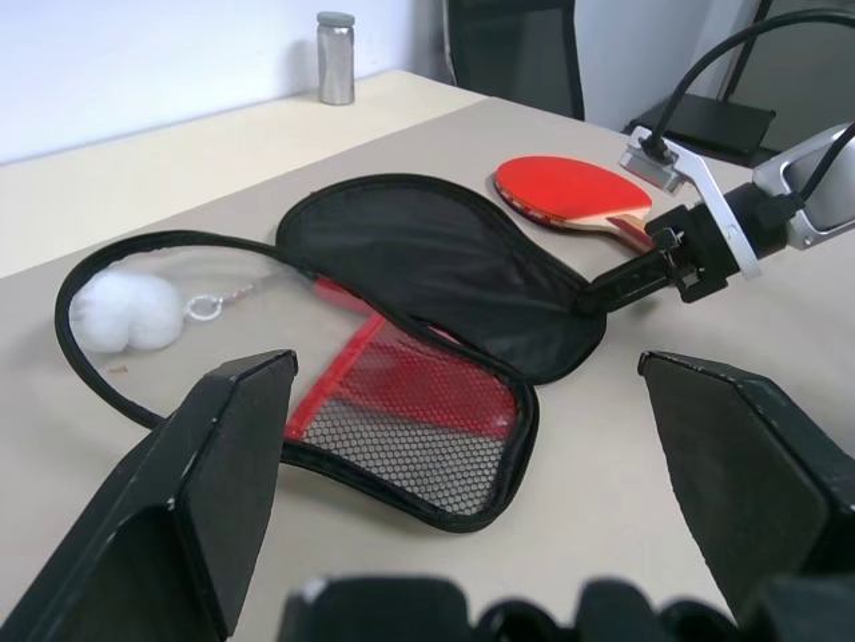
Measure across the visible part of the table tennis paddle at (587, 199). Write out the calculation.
Real size: about 16.5 cm
Endpoints: (494, 176), (646, 214)
Size in pixels = sqrt((646 - 494)^2 + (214 - 176)^2) = 157 px
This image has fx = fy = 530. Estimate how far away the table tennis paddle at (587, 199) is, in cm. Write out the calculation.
Distance from the camera = focal length * real size / size in pixels = 530 * 16.5 / 157 = 55.7 cm
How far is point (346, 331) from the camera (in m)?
0.369
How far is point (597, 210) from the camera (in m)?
0.529
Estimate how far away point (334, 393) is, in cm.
31.1
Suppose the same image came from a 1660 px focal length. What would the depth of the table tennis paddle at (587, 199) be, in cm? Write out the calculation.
Distance from the camera = focal length * real size / size in pixels = 1660 * 16.5 / 157 = 174.5 cm
